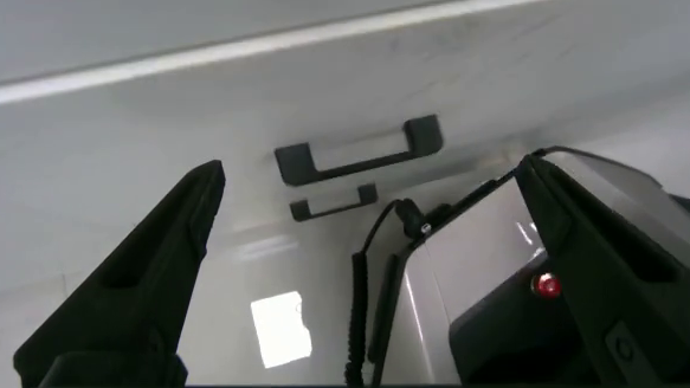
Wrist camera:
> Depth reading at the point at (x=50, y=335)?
0.070 m
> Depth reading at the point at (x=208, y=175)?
0.117 m
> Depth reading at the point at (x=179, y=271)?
0.094 m
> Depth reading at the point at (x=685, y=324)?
0.070 m
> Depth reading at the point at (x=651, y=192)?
0.502 m
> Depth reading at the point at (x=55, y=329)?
0.071 m
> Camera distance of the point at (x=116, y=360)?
0.068 m
